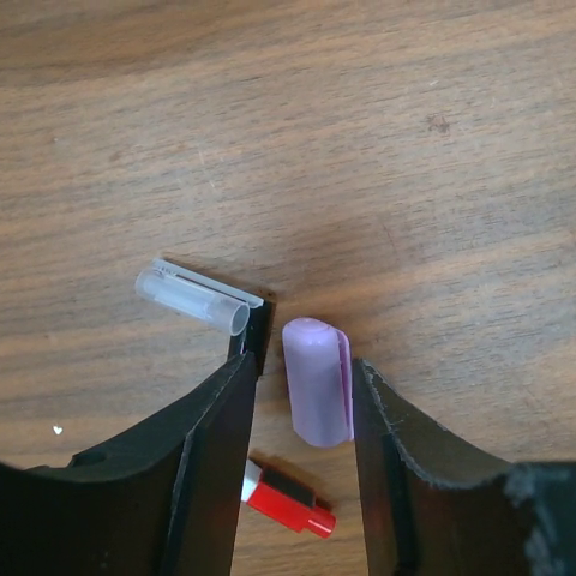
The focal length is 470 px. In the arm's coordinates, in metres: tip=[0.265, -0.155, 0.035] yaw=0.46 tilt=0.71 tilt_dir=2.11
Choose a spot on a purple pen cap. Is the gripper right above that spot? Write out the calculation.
Purple pen cap: at (317, 384)
Going straight down, the gripper lands at: (303, 364)
Error right in the picture ≈ 0.004 m
Error up in the picture ≈ -0.007 m
Picture right, in the arm's axes = (cos(yaw), sin(yaw)) = (cos(0.46), sin(0.46)) = (0.896, 0.444)
Picture up, in the arm's axes = (-sin(yaw), cos(yaw)) = (-0.444, 0.896)
Move = error right · picture right + error up · picture up = 0.004 · (0.896, 0.444) + (-0.007) · (-0.444, 0.896) = (0.007, -0.004) m
Goal = tip + move = (0.265, -0.155) + (0.007, -0.004) = (0.272, -0.159) m
Length of the move = √(0.007² + (-0.004)²) = 0.008 m
Lined up (within 0.02 m)? 0.008 < 0.02, so yes
